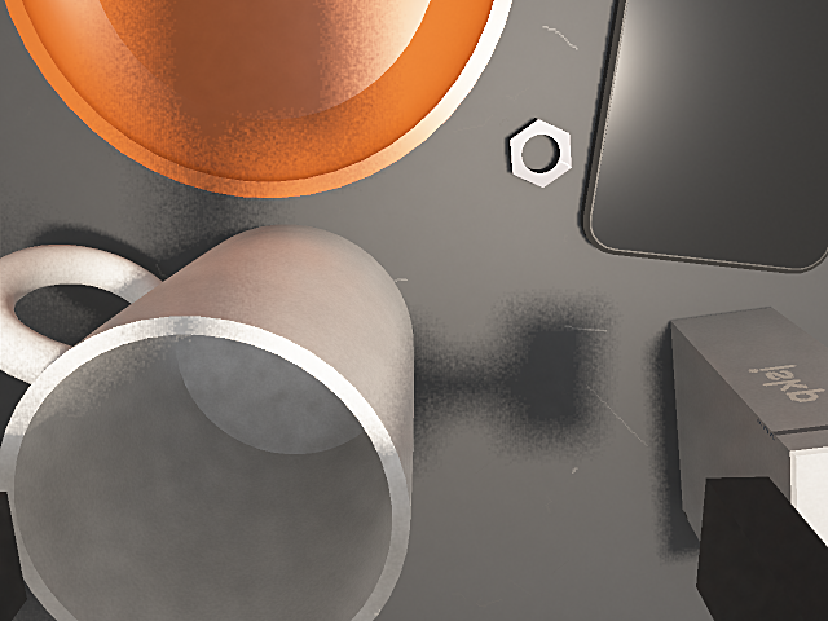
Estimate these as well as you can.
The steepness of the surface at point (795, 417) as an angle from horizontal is 90 degrees.
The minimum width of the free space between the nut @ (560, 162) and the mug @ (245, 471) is 46 millimetres.
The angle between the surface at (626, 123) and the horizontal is 0 degrees.
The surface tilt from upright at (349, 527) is 1 degree.
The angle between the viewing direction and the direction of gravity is 17 degrees.
